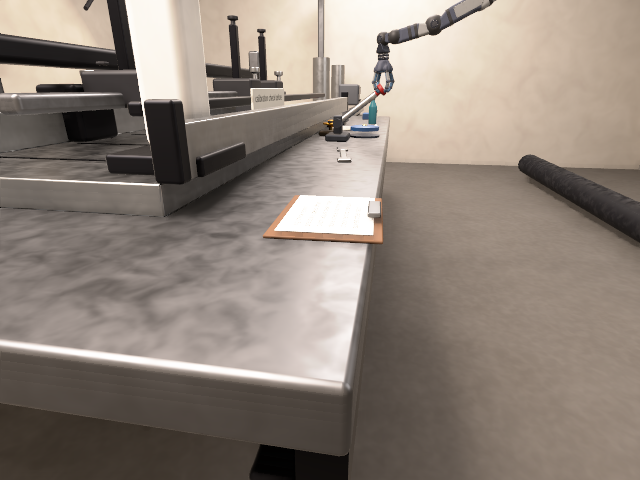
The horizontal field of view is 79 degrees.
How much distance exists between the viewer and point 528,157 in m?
5.064

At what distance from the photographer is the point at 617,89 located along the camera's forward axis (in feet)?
18.309

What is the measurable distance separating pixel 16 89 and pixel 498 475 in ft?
17.396

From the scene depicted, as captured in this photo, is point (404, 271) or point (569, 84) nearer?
point (404, 271)

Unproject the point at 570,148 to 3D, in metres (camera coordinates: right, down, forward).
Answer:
(3.871, -1.414, 5.961)

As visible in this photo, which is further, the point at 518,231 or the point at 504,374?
the point at 518,231

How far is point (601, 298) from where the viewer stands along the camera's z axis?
225.7cm

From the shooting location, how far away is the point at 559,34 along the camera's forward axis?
5468 mm

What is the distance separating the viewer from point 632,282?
244.4 cm

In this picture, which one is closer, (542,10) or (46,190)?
(46,190)

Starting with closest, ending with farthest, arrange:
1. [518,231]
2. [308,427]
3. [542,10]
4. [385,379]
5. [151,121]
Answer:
[308,427], [151,121], [385,379], [518,231], [542,10]

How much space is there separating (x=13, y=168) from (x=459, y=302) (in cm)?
208.2

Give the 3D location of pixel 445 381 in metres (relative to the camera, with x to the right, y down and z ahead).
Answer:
(0.526, 0.593, 1.615)

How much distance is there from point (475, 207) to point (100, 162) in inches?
143.79

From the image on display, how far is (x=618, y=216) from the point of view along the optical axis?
10.114ft

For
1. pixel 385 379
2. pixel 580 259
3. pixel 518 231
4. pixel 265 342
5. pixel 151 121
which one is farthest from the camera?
pixel 518 231

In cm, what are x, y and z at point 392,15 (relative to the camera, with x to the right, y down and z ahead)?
(108.0, -334.3, 574.4)

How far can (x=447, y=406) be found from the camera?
1.488 meters

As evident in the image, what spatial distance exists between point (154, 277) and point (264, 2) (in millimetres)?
6573

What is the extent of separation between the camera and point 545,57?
5595 millimetres

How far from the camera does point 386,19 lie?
5.777m

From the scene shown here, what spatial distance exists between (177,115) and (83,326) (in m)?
0.496

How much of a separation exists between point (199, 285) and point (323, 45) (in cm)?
600.8
